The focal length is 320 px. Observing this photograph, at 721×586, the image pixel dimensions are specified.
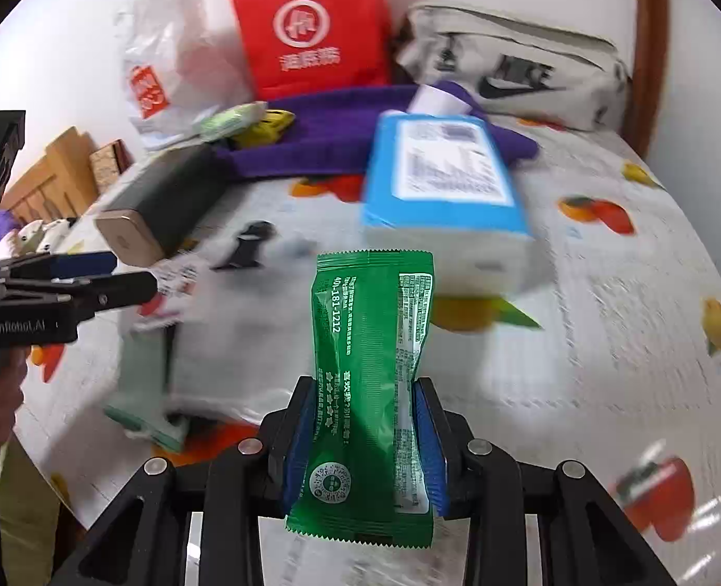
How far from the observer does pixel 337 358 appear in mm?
122

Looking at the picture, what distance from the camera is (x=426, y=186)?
0.168 m

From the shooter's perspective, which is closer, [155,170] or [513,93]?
[155,170]

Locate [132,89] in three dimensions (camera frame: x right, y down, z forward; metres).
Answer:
(-0.415, -0.375, 0.378)

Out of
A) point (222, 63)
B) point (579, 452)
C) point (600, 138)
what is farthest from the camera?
point (222, 63)

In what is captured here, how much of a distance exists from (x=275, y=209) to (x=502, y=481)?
10.65 inches

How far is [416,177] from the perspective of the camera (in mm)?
175

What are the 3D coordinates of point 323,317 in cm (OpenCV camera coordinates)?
(-1.5, 1.0, 13.2)

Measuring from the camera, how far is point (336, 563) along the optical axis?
102 mm

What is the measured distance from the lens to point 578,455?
0.378 ft

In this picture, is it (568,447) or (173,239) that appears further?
(173,239)

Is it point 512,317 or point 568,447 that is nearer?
point 568,447

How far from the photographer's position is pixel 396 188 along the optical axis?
0.171 metres

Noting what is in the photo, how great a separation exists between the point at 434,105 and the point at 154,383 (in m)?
0.340

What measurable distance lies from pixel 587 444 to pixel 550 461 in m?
0.024

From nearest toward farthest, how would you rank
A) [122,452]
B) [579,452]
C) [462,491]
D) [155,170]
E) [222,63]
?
[462,491] → [579,452] → [122,452] → [155,170] → [222,63]

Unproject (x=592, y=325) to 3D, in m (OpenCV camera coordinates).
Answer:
(0.144, 0.019, 0.160)

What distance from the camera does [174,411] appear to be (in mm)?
152

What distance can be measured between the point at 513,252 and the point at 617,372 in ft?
0.320

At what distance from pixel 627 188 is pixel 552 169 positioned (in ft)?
0.333

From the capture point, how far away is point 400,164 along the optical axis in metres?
0.187

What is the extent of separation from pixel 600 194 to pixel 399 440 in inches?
12.36

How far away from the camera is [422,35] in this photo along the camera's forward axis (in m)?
0.357
